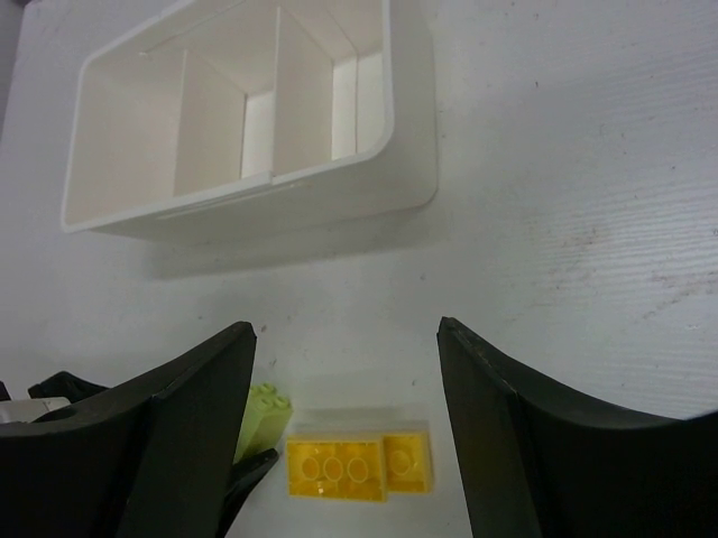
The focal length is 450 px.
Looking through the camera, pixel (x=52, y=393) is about 217 mm away.
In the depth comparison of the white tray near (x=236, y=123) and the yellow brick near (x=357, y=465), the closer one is the yellow brick.
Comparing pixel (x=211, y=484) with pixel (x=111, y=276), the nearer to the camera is pixel (x=211, y=484).
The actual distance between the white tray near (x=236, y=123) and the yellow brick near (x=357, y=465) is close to 268 mm.
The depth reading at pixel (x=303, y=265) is 315 mm.
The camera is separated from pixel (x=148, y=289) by 399 mm.
